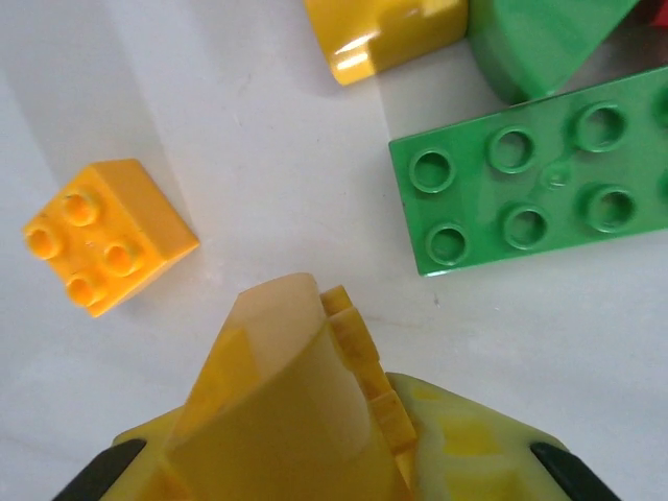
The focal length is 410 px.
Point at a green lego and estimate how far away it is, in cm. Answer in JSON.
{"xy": [529, 44], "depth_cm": 6.8}
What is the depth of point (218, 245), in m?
0.123
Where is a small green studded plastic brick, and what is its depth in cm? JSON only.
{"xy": [562, 171], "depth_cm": 8.2}
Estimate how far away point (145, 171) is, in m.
0.120
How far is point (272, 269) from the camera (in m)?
0.122
